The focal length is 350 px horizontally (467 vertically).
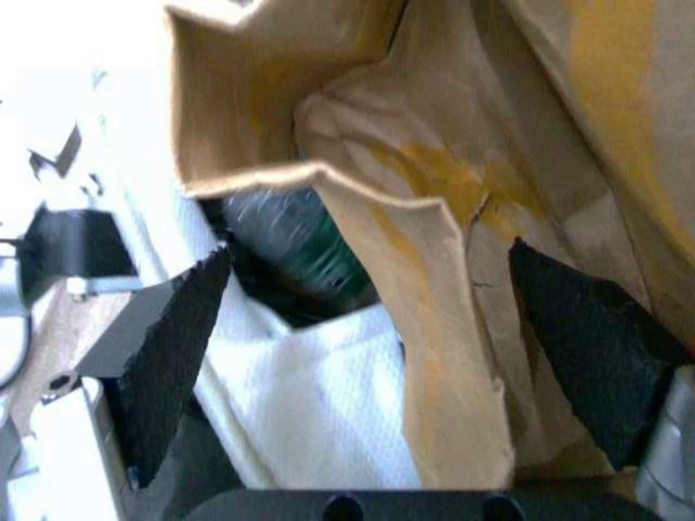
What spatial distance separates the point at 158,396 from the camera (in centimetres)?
7.9

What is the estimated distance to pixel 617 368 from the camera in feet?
0.27

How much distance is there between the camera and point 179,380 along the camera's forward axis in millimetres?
88
